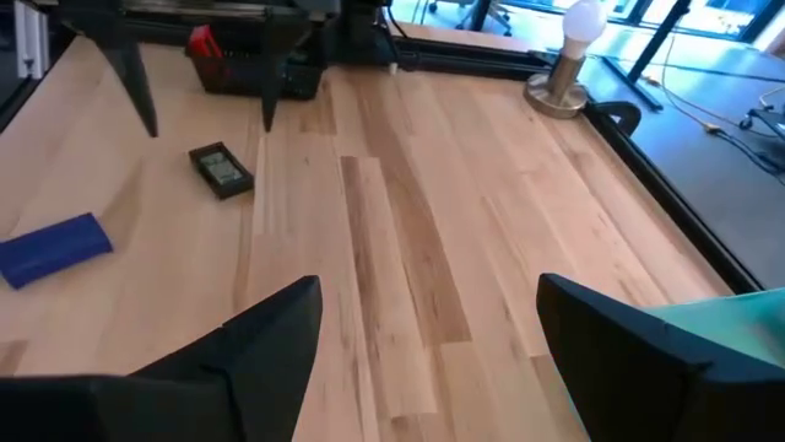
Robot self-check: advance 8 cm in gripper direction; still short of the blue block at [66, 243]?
Yes
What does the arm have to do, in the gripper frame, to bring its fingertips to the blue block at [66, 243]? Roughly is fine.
Left by 0.26 m, down by 0.06 m and forward by 0.17 m
